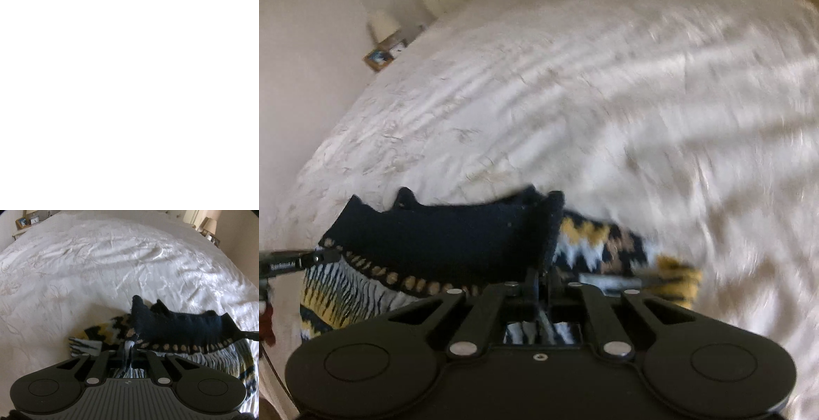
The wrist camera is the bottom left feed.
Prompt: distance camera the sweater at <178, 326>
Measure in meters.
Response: 0.197m or so.

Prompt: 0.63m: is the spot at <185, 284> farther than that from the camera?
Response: No

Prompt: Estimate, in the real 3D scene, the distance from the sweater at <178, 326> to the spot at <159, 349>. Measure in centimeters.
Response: ~6.2cm

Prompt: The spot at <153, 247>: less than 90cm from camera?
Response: Yes

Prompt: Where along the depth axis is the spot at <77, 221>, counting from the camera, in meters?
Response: Around 0.528m.

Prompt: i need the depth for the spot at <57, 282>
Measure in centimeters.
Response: 22.1cm, roughly.

